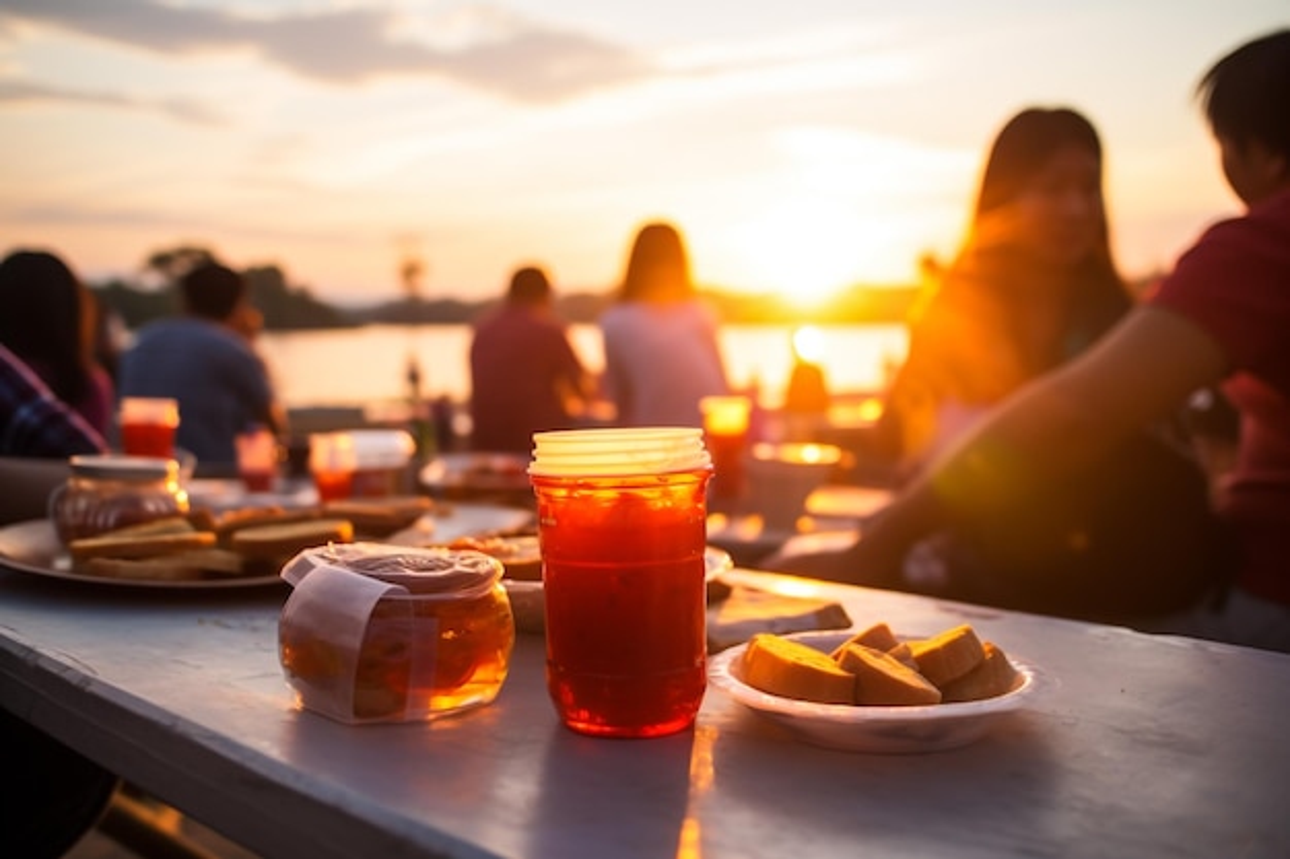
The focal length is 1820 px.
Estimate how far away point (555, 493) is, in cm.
89.6
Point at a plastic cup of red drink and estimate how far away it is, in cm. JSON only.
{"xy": [625, 575], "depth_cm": 87.8}
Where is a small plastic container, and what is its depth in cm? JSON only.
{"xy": [394, 631], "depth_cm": 89.3}
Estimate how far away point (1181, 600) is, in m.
1.559
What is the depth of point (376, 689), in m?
0.894
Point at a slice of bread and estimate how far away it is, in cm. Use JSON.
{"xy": [167, 565], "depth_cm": 123.4}
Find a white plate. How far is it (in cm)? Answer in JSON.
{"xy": [870, 717], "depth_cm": 84.4}
